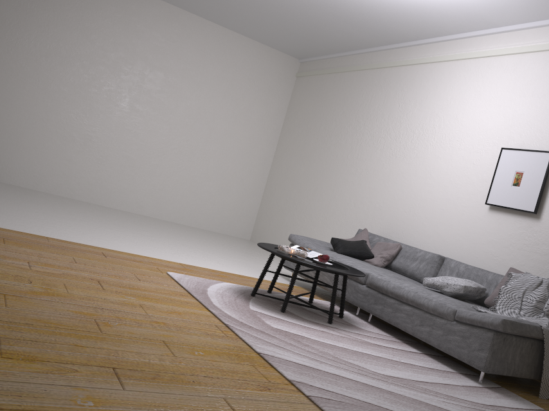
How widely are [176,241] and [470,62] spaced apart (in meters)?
3.98

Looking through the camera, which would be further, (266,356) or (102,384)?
(266,356)

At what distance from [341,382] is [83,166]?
21.2 ft

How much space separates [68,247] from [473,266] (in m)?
3.73

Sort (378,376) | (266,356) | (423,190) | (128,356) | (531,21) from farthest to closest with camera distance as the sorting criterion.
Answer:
(423,190) > (531,21) > (378,376) > (266,356) > (128,356)

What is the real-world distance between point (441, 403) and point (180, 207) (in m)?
6.61

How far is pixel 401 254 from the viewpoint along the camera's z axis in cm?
593

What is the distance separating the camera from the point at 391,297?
15.6 feet

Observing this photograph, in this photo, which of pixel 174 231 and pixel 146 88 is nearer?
pixel 174 231

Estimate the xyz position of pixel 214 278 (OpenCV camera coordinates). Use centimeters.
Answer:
(-54, 65, 511)

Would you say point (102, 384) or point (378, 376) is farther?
point (378, 376)

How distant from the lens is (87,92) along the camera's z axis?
27.3 ft

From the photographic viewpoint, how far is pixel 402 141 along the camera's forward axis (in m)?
6.93

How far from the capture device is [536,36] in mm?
5539

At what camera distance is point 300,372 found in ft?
9.80

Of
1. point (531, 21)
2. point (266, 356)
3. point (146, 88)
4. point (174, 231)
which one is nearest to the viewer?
point (266, 356)

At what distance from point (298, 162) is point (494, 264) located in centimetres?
423

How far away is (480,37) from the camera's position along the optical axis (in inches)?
244

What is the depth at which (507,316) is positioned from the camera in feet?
13.8

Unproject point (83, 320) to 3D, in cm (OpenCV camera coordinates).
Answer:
(-96, 58, 288)

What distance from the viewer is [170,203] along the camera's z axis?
9.11 meters

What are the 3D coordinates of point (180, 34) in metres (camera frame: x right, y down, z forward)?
(-1.44, -2.63, 8.79)

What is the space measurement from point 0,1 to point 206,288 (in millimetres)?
5568
